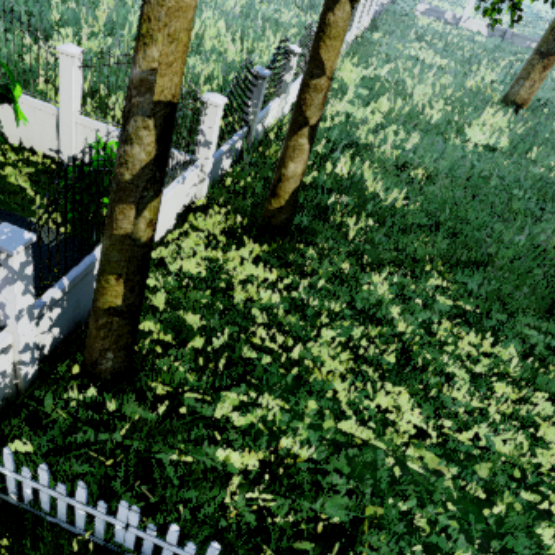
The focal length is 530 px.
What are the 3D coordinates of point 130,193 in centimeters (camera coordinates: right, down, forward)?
(-167, -90, 602)

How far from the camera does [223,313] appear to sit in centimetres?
928

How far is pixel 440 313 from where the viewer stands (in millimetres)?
11195

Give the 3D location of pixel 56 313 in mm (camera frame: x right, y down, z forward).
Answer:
(-3266, 544, 7466)

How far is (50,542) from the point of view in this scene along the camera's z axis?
5.42 metres

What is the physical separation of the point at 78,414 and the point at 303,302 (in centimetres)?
476

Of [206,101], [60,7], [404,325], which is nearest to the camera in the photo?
[404,325]

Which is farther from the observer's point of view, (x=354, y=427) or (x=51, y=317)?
(x=354, y=427)

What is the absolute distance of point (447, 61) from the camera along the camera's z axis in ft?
106

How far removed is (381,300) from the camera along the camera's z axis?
10.9 metres

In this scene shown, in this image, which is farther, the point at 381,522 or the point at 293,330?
the point at 293,330

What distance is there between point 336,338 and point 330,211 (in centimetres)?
477

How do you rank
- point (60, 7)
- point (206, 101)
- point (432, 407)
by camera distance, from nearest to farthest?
point (432, 407) → point (206, 101) → point (60, 7)

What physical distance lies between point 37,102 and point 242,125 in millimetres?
4979

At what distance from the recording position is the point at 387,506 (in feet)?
22.4

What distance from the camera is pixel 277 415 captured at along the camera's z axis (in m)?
8.03

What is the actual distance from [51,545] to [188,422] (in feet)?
8.70

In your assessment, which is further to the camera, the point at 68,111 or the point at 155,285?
the point at 68,111

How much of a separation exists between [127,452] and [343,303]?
552cm

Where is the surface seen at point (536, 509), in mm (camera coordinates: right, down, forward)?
(3796, 3474, 7798)

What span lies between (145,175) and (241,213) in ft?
21.2

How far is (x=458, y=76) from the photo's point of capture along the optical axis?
29.8 m

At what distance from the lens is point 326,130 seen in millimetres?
19192
